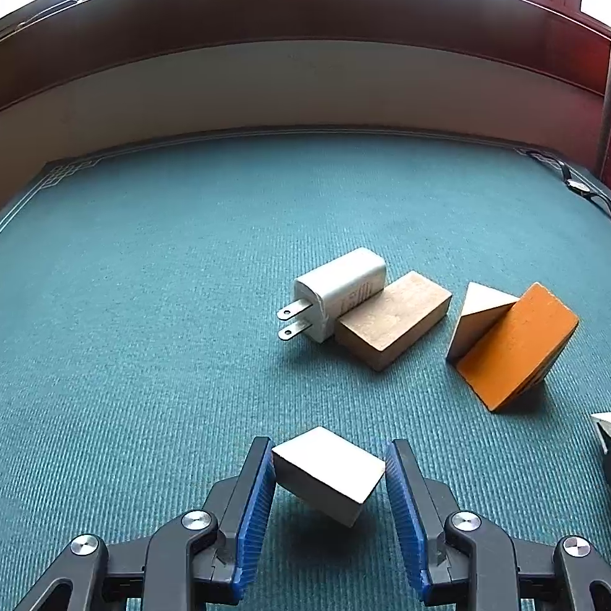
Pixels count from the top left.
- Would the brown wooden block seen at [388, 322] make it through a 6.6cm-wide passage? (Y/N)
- Y
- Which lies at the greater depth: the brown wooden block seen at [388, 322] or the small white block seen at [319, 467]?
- The brown wooden block
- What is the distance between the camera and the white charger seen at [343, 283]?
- 16.8cm
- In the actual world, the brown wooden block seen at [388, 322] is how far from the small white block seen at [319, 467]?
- 8.8cm
